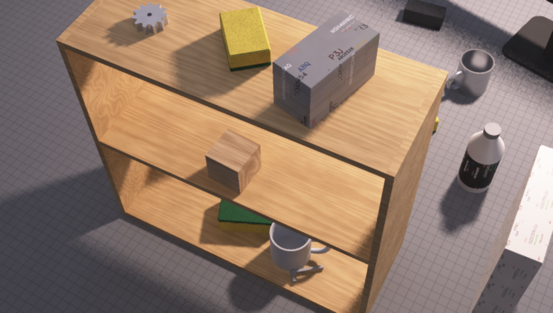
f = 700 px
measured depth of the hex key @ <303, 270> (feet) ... 4.2
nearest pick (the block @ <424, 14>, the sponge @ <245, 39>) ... sponge
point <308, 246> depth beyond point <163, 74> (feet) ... 1.0
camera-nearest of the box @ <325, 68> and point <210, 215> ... box @ <325, 68>
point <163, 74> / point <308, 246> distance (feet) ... 1.5
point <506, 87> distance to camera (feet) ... 5.1
